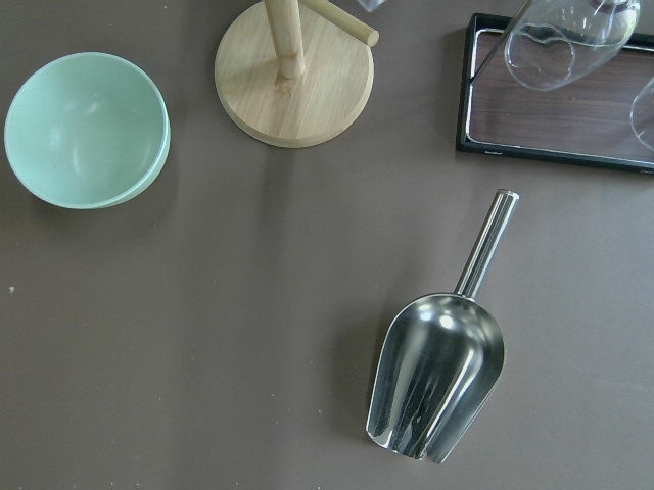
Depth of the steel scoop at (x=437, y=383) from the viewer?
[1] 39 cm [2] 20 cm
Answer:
1
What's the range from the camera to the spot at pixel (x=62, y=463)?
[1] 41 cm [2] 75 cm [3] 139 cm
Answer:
1
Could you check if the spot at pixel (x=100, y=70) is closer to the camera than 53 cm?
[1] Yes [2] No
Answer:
1
